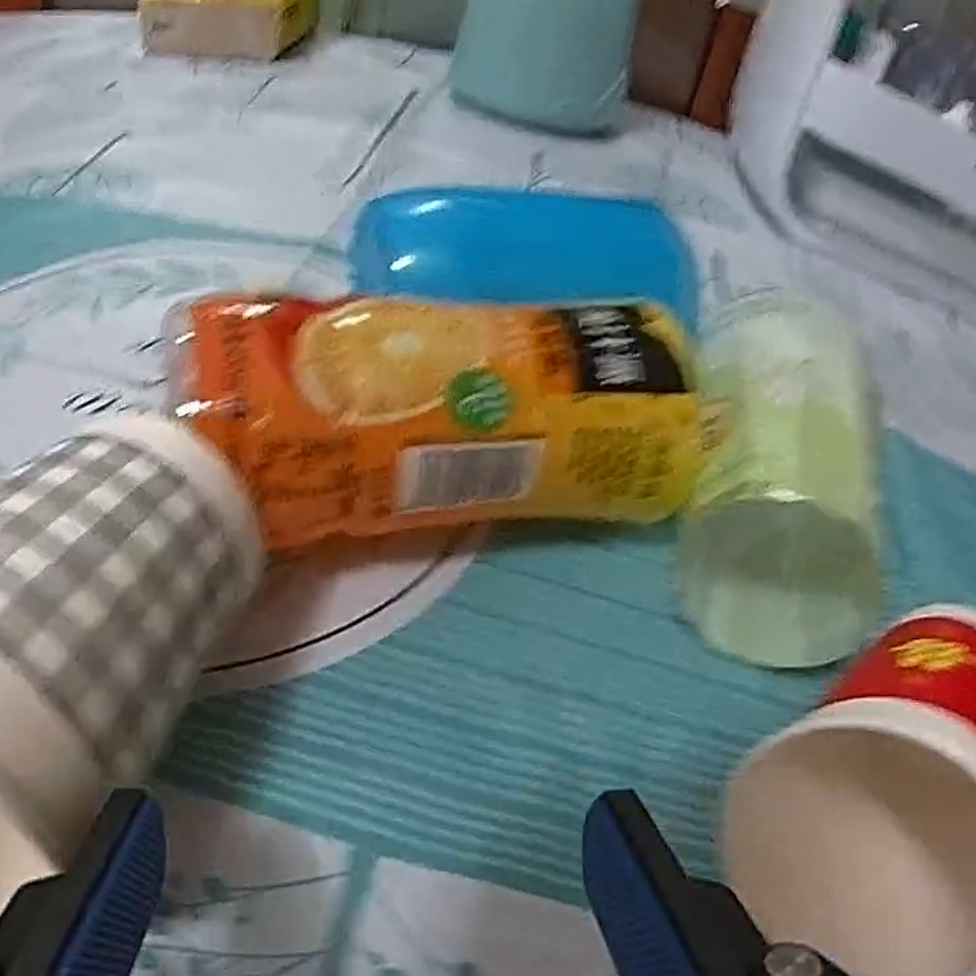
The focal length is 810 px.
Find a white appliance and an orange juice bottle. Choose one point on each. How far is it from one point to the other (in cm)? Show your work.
White appliance: pixel (940, 117), depth ≈ 29.4 cm
Orange juice bottle: pixel (373, 410), depth ≈ 16.6 cm
Gap across the image ≈ 36.6 cm
Depth gap = 29.4 - 16.6 = 12.8 cm
Straight-line distance = sqrt(gap across the image^2 + depth gap^2) = sqrt(36.6^2 + 12.8^2) = 38.8 cm
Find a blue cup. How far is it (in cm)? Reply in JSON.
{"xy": [543, 52], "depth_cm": 39.3}
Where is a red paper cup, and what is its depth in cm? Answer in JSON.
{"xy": [874, 836], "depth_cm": 14.3}
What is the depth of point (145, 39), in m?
0.45
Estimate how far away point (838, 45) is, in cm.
30.1
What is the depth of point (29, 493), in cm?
13.1
